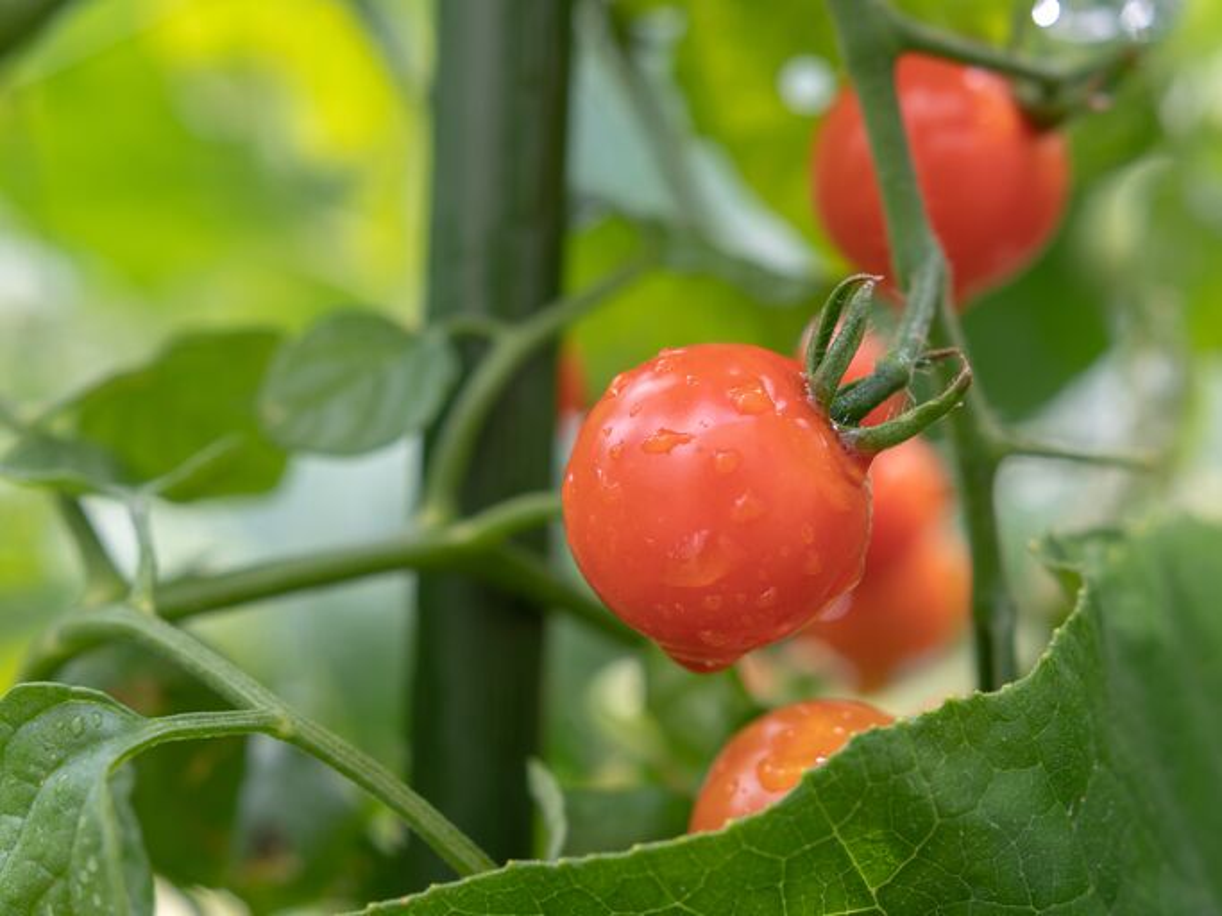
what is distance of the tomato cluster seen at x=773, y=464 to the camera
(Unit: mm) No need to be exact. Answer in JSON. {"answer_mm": 232}
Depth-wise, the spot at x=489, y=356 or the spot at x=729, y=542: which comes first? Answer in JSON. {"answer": "spot at x=729, y=542"}
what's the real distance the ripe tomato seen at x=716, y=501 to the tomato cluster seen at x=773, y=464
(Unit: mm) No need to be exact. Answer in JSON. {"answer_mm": 6}
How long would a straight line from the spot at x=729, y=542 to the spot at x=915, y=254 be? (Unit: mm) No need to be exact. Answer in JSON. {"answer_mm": 41}
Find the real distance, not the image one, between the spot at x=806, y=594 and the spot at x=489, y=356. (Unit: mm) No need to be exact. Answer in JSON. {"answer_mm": 88}
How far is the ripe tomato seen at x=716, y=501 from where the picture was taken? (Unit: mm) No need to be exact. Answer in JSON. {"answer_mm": 233}
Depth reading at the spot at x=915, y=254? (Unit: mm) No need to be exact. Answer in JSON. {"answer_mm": 258}
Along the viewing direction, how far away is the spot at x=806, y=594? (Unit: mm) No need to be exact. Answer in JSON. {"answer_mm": 236}
